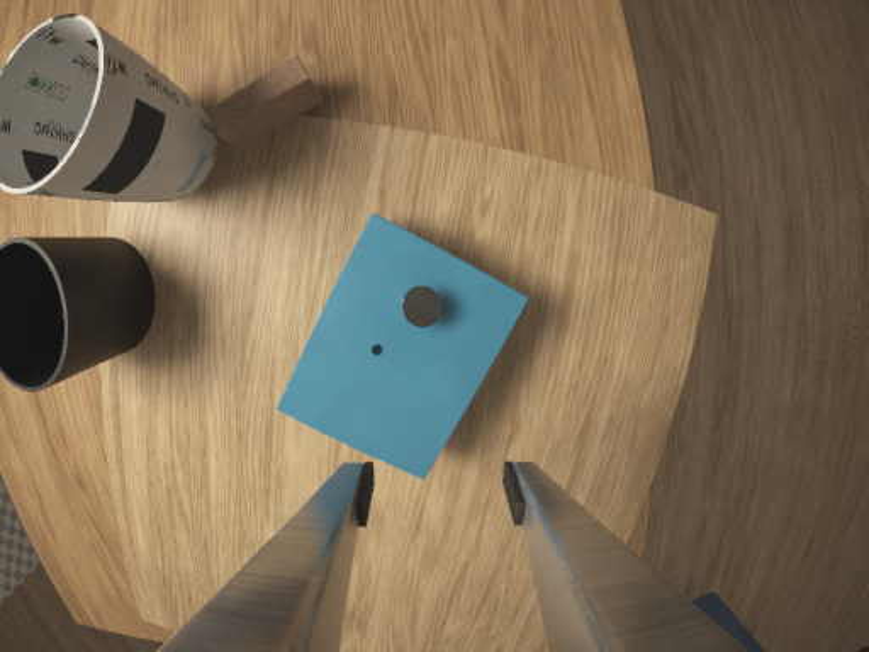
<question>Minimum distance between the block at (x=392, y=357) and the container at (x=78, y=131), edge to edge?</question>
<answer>9.4 centimetres.</answer>
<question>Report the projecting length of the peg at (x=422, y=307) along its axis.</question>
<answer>1.1 centimetres.</answer>
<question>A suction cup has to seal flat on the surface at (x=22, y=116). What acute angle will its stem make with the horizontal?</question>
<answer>1 deg.</answer>
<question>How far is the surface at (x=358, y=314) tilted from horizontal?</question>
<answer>0 deg.</answer>
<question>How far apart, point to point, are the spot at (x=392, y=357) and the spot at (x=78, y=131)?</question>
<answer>19.5 centimetres.</answer>
